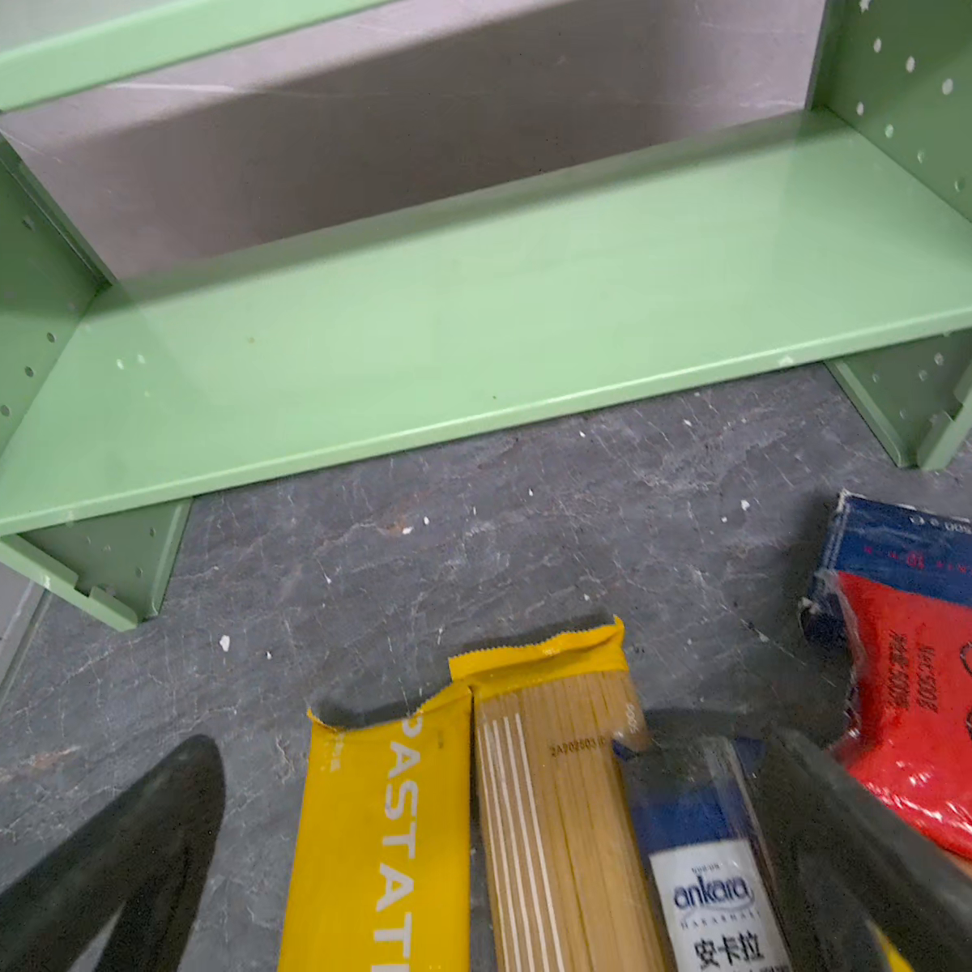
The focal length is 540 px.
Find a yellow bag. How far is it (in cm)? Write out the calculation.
Location: (382, 859)
Endpoints: (299, 827), (469, 829)
Apparent size = √((469 − 299)² + (829 − 827)²) = 170 px
Real size ≈ 8.0 cm
Distance from the camera = focal length × real size / apparent size = 540 × 8.0 / 170 = 25.4 cm
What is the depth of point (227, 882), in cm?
26.6
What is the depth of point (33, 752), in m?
0.326
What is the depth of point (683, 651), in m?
0.289
